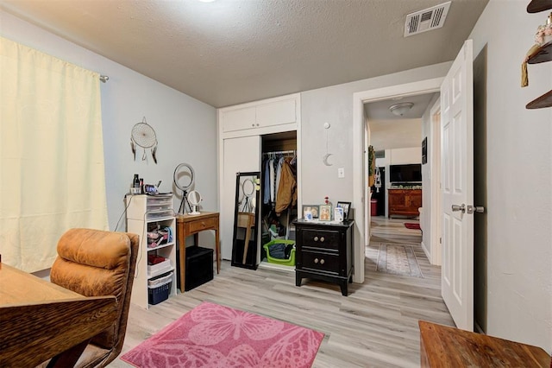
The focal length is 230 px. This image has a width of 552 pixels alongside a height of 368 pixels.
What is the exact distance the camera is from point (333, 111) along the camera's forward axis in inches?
109

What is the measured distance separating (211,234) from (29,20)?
104 inches

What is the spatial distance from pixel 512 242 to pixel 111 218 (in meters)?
2.96

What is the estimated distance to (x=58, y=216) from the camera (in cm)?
178

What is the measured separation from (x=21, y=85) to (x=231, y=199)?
7.61 ft

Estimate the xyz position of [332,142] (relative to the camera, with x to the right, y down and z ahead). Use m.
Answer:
(0.68, -0.50, 2.77)

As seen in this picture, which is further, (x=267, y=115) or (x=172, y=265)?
(x=267, y=115)

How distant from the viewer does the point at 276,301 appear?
222 cm

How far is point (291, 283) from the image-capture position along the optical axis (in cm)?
263

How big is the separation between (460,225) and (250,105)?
8.90 ft

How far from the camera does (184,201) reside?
2906mm

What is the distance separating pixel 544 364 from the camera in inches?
28.4

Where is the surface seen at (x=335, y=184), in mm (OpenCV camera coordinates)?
(716, 5, 2756)

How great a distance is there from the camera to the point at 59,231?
1.79 metres

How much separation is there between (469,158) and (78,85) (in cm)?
297

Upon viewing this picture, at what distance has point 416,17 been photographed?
163cm

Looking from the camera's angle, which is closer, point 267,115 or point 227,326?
point 227,326

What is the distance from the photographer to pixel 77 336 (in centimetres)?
69

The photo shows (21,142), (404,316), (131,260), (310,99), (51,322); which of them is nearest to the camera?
(51,322)

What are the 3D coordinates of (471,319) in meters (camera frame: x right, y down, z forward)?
(1.25, 0.86, 1.48)

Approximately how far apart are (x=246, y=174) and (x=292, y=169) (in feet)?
2.30

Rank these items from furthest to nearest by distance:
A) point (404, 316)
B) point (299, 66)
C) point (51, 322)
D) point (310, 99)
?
point (310, 99) → point (299, 66) → point (404, 316) → point (51, 322)

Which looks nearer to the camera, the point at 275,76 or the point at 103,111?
the point at 103,111
